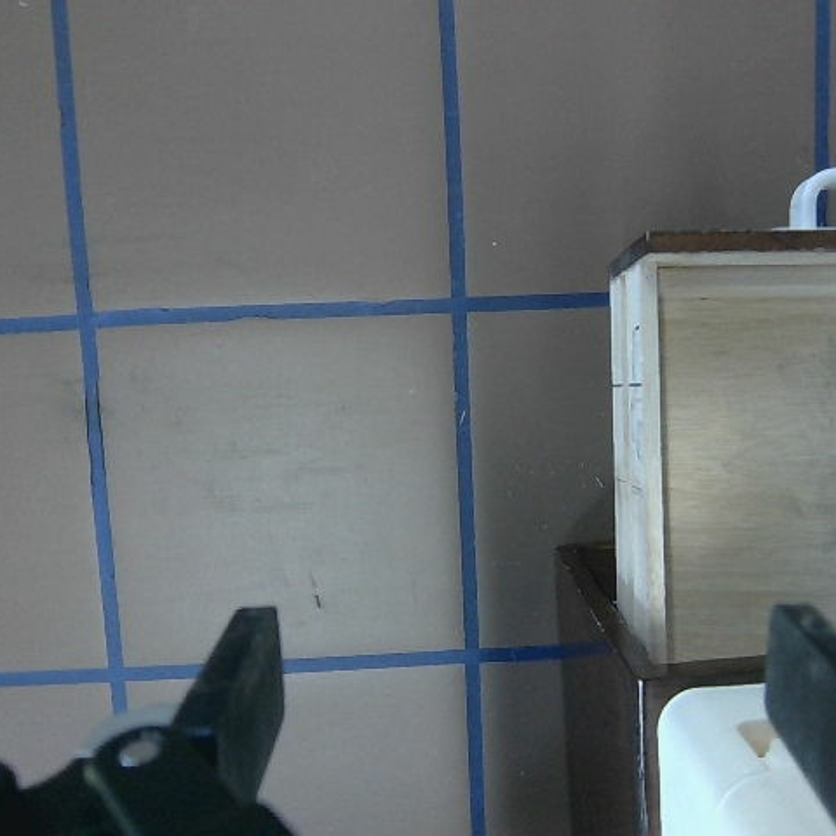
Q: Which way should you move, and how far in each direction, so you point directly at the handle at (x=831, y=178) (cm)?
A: 15.4 centimeters right, 10.1 centimeters up
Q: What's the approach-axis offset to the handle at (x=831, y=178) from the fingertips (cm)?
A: 25.1 centimeters
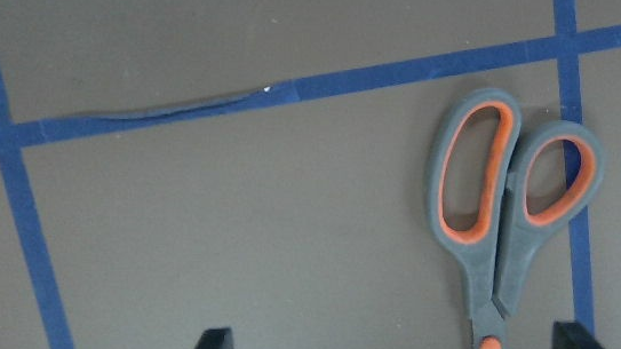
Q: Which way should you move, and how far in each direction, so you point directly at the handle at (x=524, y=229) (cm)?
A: 6.5 centimeters right, 1.2 centimeters up
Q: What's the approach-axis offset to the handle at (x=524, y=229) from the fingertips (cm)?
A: 7.8 centimeters
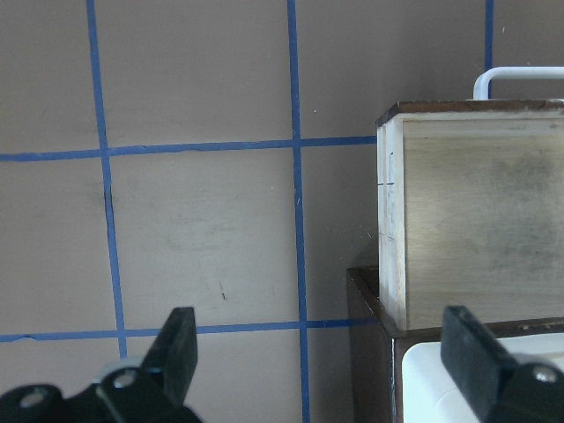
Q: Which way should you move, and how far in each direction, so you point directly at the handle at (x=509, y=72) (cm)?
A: 17.8 centimeters right, 11.5 centimeters up
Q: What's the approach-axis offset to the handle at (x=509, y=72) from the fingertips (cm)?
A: 23.6 centimeters
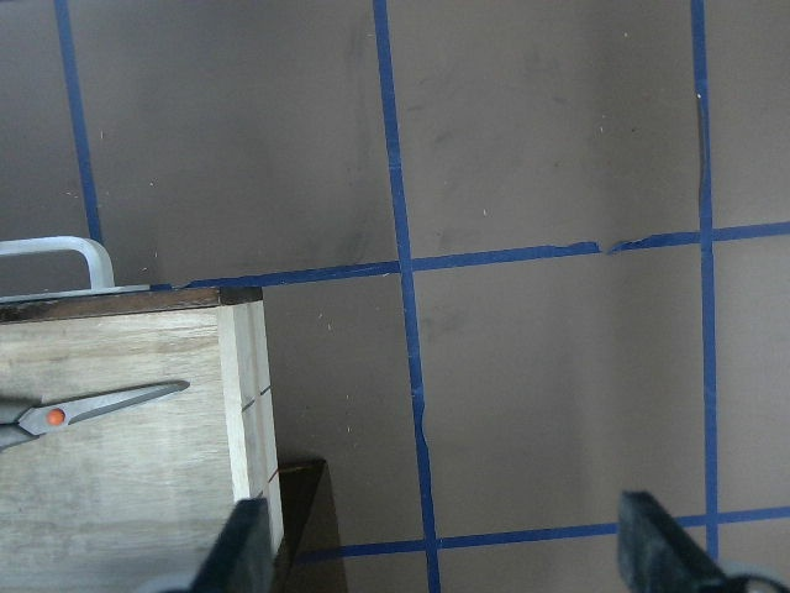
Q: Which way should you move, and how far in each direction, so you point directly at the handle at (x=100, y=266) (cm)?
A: 17.6 centimeters left, 5.9 centimeters up
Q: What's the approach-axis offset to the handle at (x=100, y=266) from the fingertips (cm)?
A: 15.7 centimeters
